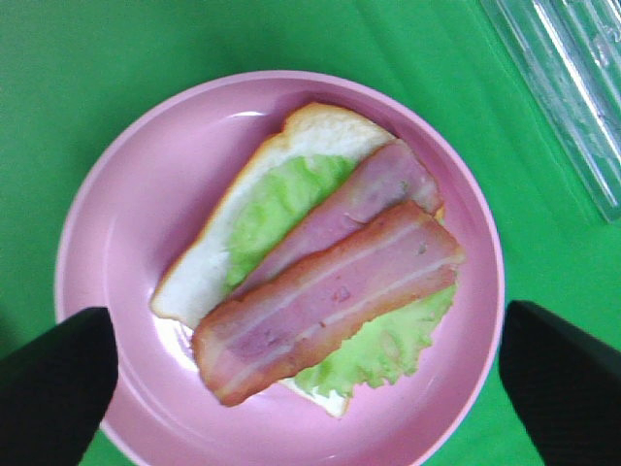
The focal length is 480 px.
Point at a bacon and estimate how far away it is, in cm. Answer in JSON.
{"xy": [273, 332], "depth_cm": 21.7}
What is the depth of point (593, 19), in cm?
27.1
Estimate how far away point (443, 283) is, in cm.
23.5
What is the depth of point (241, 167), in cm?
23.8
